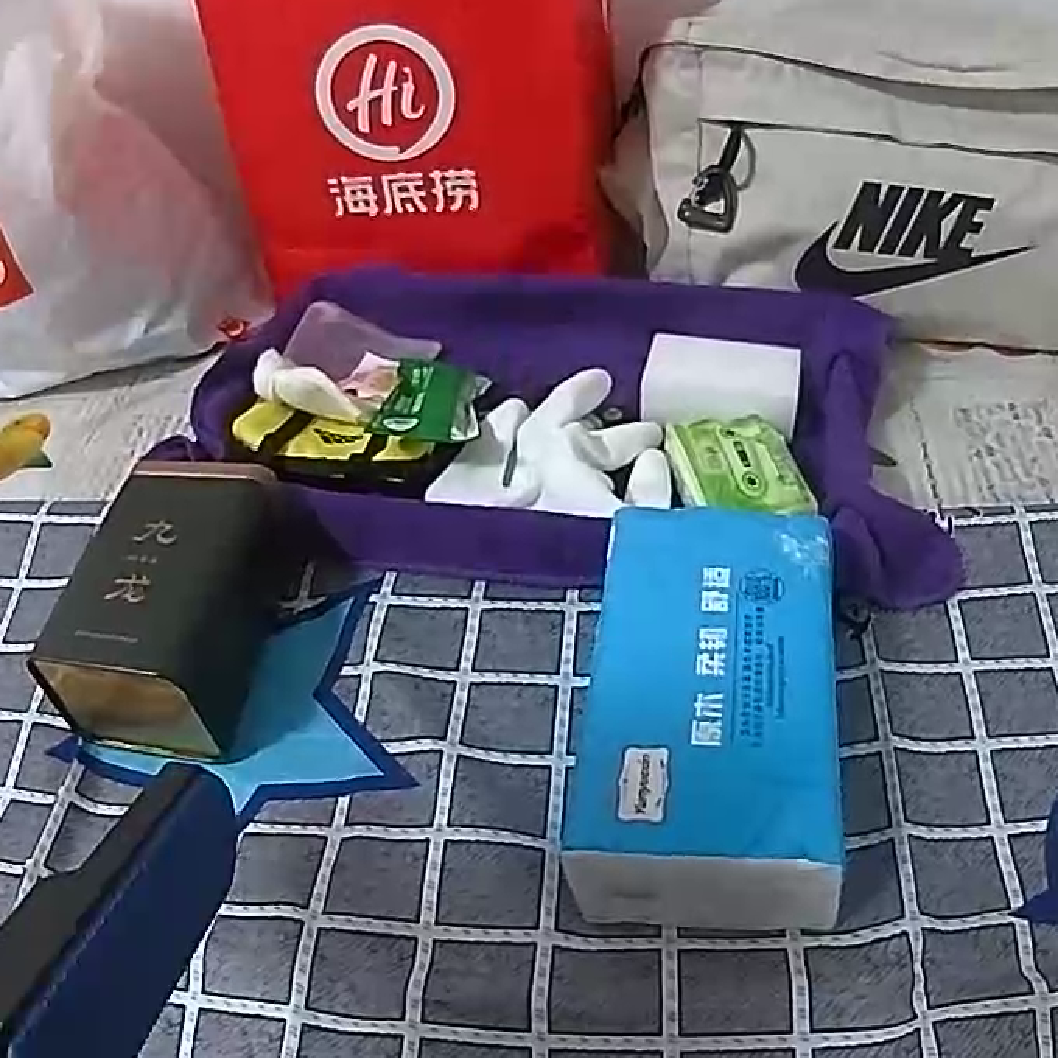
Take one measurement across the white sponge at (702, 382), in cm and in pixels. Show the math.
True size ≈ 8.0 cm
Endpoints: (641, 377), (798, 390)
Size in pixels = √((798 - 641)² + (390 - 377)²) = 158 px
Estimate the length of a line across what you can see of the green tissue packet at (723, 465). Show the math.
True size ≈ 5.8 cm
Endpoints: (669, 465), (795, 465)
Size in pixels = 795 - 669 = 126 px
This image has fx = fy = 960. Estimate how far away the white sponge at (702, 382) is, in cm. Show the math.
Depth = focal length × true size / size in pixels = 960 × 8.0 / 158 = 48.6 cm
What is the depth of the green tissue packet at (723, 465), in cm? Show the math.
Depth = focal length × true size / size in pixels = 960 × 5.8 / 126 = 44.2 cm
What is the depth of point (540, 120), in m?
0.51
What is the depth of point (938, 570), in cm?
41.7
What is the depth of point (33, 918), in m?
0.07
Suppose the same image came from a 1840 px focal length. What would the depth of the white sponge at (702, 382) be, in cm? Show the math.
Depth = focal length × true size / size in pixels = 1840 × 8.0 / 158 = 93.2 cm
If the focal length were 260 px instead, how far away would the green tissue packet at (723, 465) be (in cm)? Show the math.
Depth = focal length × true size / size in pixels = 260 × 5.8 / 126 = 12.0 cm
